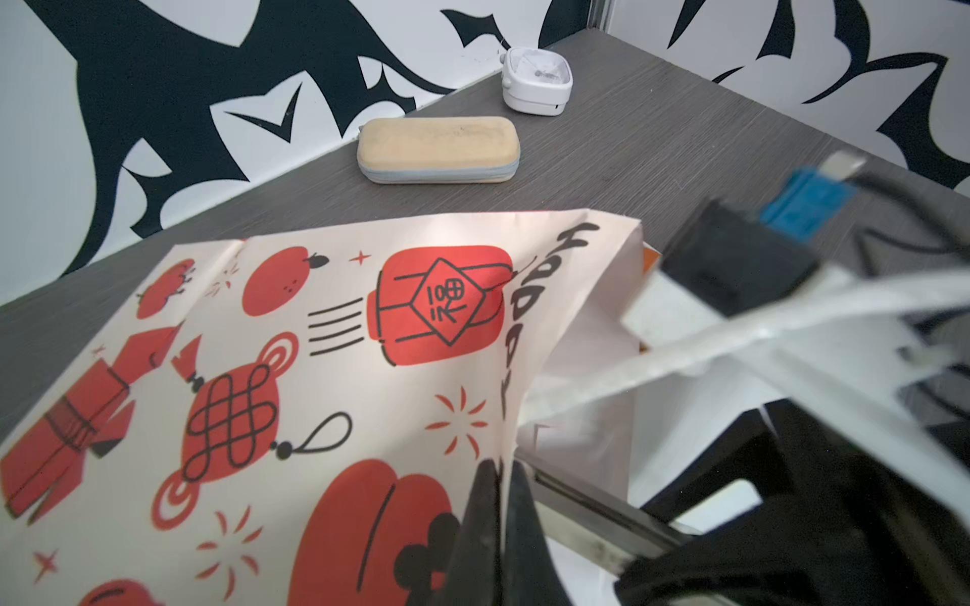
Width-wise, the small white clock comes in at 91 mm.
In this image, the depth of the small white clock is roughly 444 mm.
